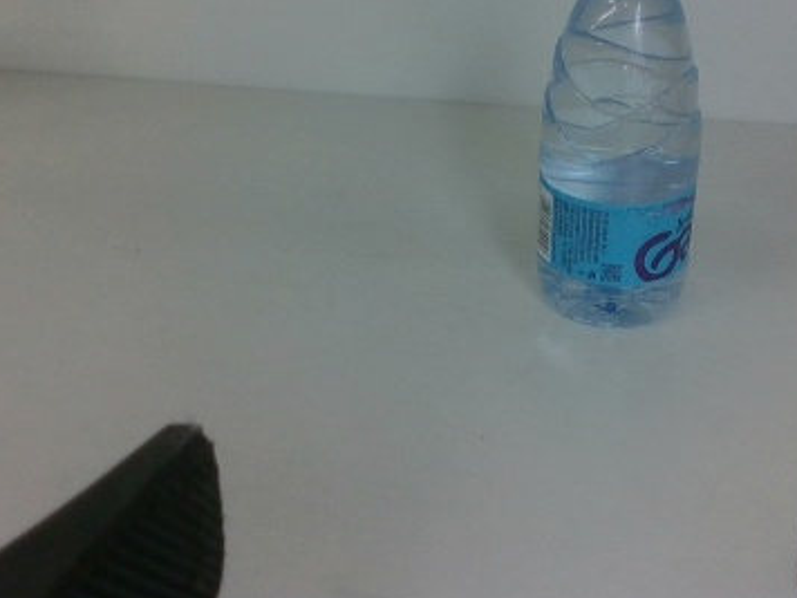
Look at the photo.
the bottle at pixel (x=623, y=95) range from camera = 15 inches
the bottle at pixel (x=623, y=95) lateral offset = right by 2 inches
